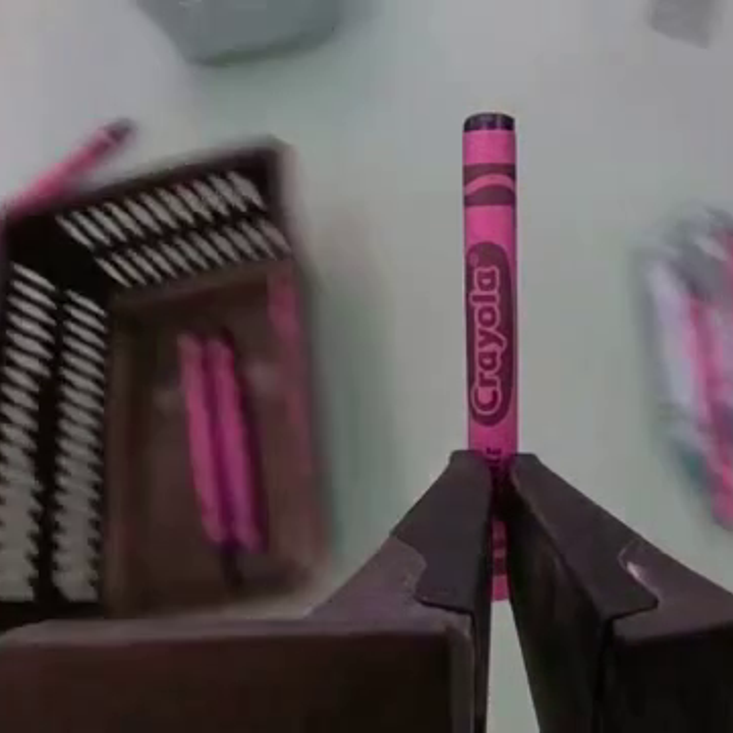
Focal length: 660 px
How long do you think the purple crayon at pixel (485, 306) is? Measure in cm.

5.1

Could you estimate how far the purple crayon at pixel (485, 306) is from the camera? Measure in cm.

9.7

